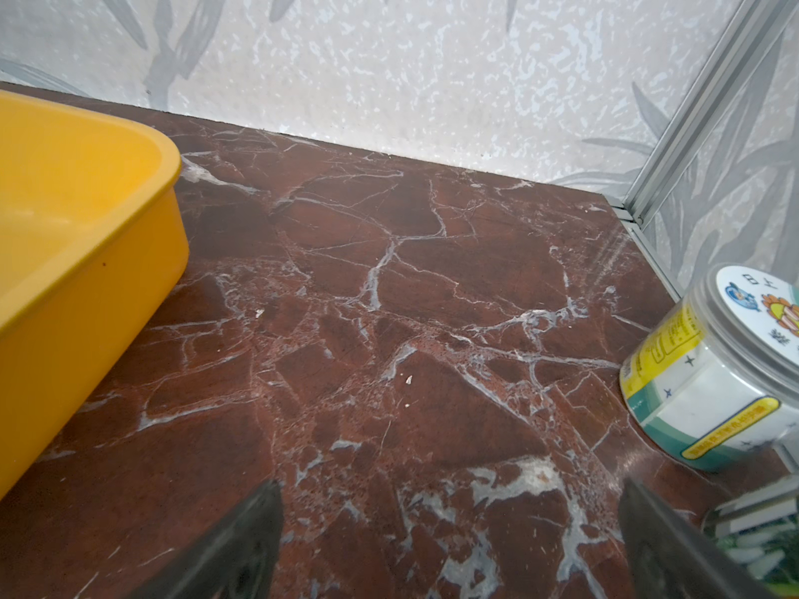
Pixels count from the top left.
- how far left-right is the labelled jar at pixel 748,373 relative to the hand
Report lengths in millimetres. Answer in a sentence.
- The left/right gap between the gripper fingers and the labelled jar at pixel 748,373 measures 143 mm to the right.
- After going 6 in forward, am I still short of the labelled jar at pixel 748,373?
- No.
